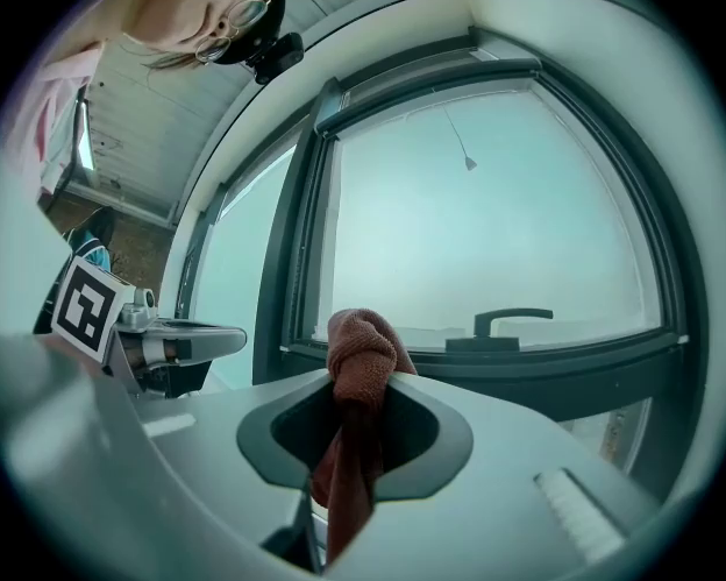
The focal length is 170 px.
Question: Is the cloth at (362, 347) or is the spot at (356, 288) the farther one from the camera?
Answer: the spot at (356, 288)

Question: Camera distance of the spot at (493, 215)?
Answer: 29.1 centimetres

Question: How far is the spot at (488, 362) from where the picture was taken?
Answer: 21.3 centimetres

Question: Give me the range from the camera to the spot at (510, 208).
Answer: 27.4 centimetres

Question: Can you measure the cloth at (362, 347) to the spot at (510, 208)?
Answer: 40.0 centimetres

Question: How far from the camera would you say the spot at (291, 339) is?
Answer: 39.9 centimetres

